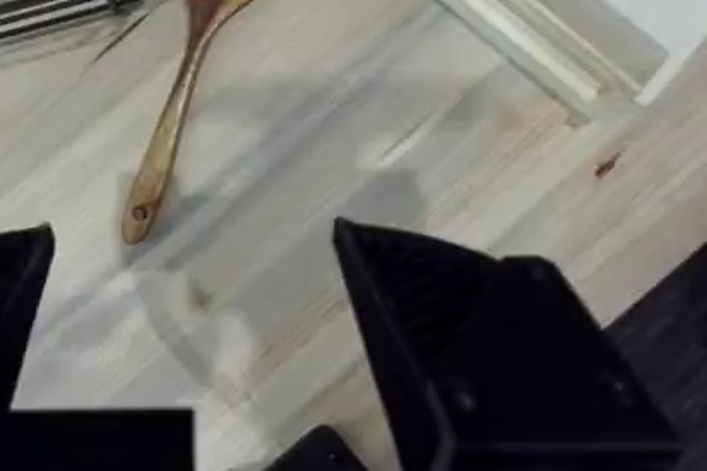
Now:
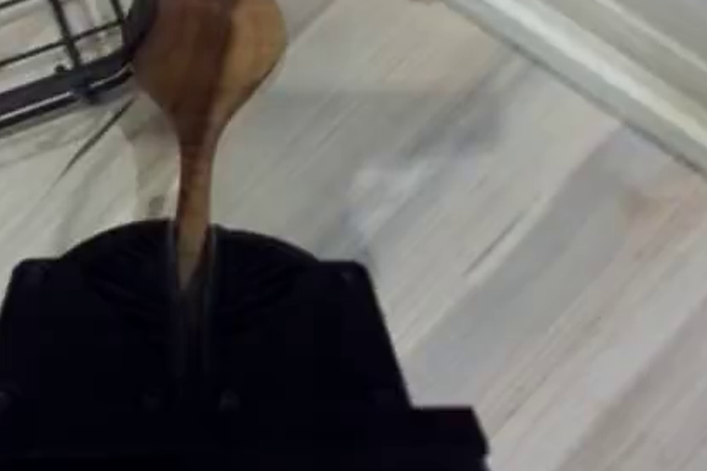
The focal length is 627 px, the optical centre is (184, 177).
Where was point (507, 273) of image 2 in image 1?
[407, 161]
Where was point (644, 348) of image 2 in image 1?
[500, 222]
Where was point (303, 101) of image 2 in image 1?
[272, 25]
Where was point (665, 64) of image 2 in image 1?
[531, 14]
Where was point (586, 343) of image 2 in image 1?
[458, 215]
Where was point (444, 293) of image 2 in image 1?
[360, 172]
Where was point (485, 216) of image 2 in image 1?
[396, 119]
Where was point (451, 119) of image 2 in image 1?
[380, 46]
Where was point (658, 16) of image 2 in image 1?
out of view
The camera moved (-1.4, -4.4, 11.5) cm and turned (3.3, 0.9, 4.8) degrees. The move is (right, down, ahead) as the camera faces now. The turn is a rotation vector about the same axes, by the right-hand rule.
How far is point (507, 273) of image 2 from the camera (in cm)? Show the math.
In image 1: (407, 161)
Lens distortion: small
Corrected for the turn = (407, 161) rotated by (-3.3, -0.9, -4.8) degrees = (395, 179)
Shift in x = 395 − 507 = -112 px
Pixels from centre = 395 − 184 = 211 px
Depth = (focal length × move right − pixels from centre × move ahead) ÷ shift = (627 × (-1.4) − 211 × 11.5) ÷ (-112) = (-877.8 − 2426.5) ÷ (-112) = -3304.3 ÷ (-112) = 29.5 cm
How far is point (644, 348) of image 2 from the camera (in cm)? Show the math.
In image 1: (500, 222)
Lens distortion: small
Corrected for the turn = (500, 222) rotated by (-3.3, -0.9, -4.8) degrees = (493, 232)
Shift in x = 493 − 644 = -151 px
Pixels from centre = 493 − 184 = 309 px
Depth = (focal length × move right − pixels from centre × move ahead) ÷ shift = (627 × (-1.4) − 309 × 11.5) ÷ (-151) = (-877.8 − 3553.5) ÷ (-151) = -4431.3 ÷ (-151) = 29.3 cm
